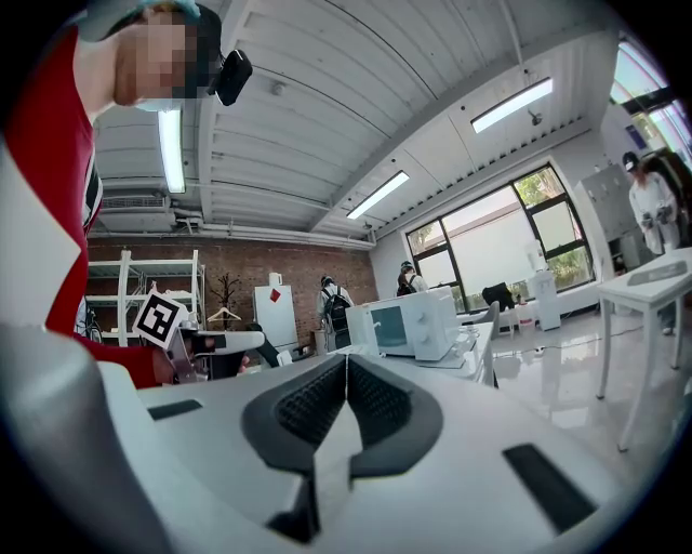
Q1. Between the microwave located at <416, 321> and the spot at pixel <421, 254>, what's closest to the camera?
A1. microwave located at <416, 321>

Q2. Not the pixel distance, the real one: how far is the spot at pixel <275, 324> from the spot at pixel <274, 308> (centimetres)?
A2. 20.4

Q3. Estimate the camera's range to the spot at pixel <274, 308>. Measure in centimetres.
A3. 207.8

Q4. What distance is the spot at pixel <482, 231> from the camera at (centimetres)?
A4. 253.8

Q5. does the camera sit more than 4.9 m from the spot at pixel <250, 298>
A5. no

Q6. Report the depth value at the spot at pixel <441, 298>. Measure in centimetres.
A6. 56.9

